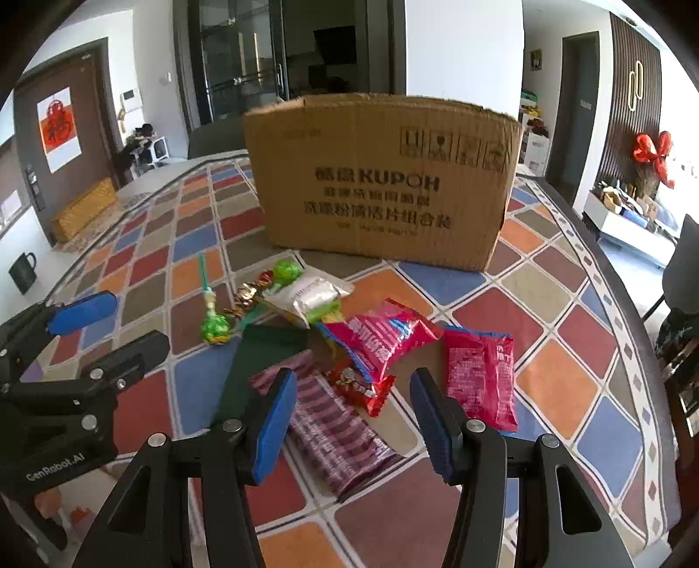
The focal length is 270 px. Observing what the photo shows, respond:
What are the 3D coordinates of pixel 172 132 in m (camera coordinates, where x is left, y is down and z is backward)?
(1.400, -1.306, -1.429)

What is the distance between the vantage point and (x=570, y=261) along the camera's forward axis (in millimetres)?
261

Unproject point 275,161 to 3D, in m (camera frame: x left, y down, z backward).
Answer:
(0.068, -0.122, -0.206)

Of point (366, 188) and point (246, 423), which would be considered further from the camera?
point (366, 188)

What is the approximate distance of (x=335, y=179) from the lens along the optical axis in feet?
0.685

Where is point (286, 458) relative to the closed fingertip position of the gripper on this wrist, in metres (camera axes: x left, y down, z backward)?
(0.041, 0.057, -0.008)

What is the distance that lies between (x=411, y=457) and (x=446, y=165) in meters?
0.201

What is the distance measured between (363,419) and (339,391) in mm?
24

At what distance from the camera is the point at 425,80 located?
97.0 centimetres

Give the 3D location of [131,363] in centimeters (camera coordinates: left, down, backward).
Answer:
(10.3, 2.9, -9.1)

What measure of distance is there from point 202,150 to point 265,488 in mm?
1132

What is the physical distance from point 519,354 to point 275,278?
214 mm

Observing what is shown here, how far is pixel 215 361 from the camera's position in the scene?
0.189 m

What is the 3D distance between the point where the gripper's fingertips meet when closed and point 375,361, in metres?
0.028

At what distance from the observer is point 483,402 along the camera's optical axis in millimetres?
141

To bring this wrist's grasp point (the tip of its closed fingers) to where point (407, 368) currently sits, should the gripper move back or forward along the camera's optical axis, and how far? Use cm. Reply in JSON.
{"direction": "forward", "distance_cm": 5.1}

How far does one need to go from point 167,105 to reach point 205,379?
7.464 feet

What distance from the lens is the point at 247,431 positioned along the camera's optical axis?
0.073 meters

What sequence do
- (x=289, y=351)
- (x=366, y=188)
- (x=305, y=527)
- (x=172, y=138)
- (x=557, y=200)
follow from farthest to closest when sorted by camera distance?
(x=172, y=138), (x=557, y=200), (x=366, y=188), (x=289, y=351), (x=305, y=527)

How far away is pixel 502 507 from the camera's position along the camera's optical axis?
41mm

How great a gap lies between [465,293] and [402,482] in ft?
0.548

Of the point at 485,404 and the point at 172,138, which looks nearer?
the point at 485,404

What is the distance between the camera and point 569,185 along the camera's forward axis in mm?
2034

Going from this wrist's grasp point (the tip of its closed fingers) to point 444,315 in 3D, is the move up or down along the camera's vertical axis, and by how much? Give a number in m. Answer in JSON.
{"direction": "up", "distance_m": 0.025}

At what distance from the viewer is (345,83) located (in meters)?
2.595

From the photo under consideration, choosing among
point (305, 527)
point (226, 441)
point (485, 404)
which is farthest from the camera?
point (485, 404)

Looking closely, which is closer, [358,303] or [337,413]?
[337,413]
